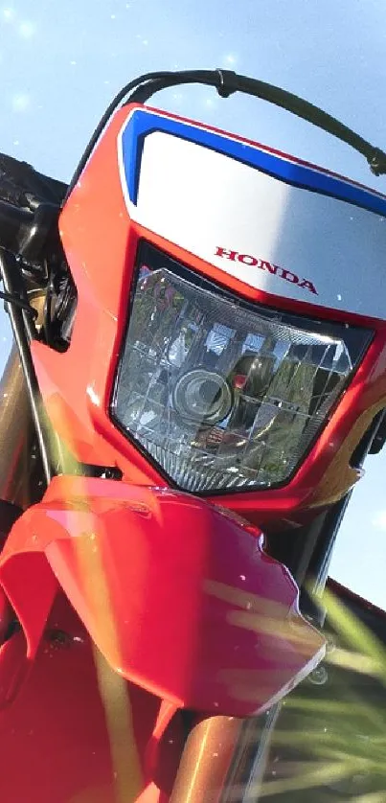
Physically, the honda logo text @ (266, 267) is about 8 centimetres in length.
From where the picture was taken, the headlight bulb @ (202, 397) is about 120 centimetres away.
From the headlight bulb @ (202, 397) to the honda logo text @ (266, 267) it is 11 centimetres.
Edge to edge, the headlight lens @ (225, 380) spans 16 centimetres.
